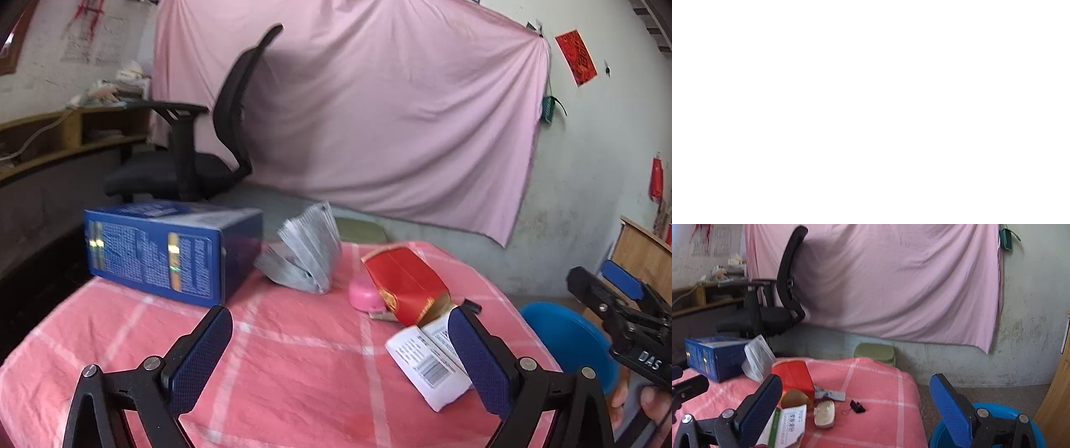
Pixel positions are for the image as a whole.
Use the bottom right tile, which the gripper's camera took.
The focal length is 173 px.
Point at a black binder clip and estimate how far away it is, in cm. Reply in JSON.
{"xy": [857, 406], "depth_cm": 24.2}
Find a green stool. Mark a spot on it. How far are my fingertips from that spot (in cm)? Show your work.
Where the fingertips would meet: at (855, 375), depth: about 12.9 cm
Green stool: at (875, 353), depth: about 95.1 cm
Forward = object depth - fingertip depth = 95.1 - 12.9 = 82.2 cm
Right of the fingertips: about 11.9 cm
Down from the fingertips: about 11.1 cm
Straight-line distance = sqrt(forward^2 + right^2 + down^2) = sqrt(82.2^2 + 11.9^2 + 11.1^2) = 83.8 cm
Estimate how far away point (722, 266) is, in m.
1.128
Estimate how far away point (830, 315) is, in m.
1.134
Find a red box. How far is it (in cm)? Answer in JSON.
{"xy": [795, 376], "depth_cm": 24.7}
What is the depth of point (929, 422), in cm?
78.6
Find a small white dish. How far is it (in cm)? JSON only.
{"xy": [824, 414], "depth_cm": 21.5}
